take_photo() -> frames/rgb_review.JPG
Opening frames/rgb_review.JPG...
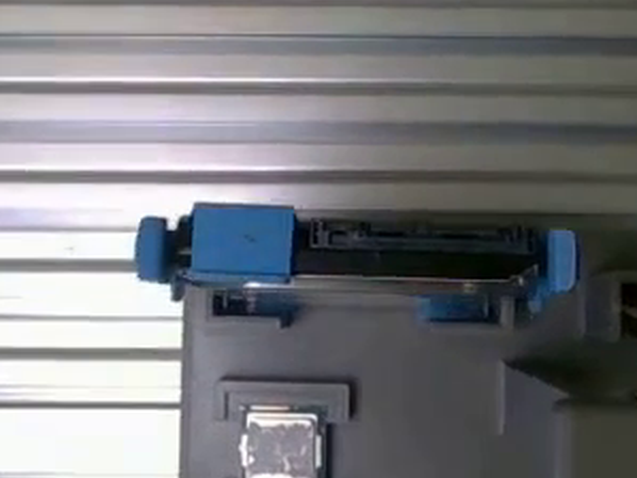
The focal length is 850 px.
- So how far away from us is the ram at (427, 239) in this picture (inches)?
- Roughly 8.8 inches
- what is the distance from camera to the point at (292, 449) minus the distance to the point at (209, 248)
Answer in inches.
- Roughly 5.2 inches
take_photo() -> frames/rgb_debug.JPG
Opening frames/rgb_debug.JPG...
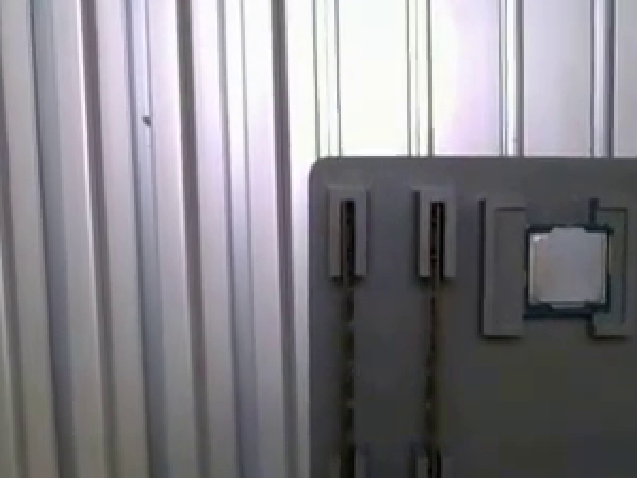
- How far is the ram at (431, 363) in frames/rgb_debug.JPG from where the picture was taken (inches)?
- Roughly 13.9 inches
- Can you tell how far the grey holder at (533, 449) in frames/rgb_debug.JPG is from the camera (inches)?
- Roughly 14.0 inches
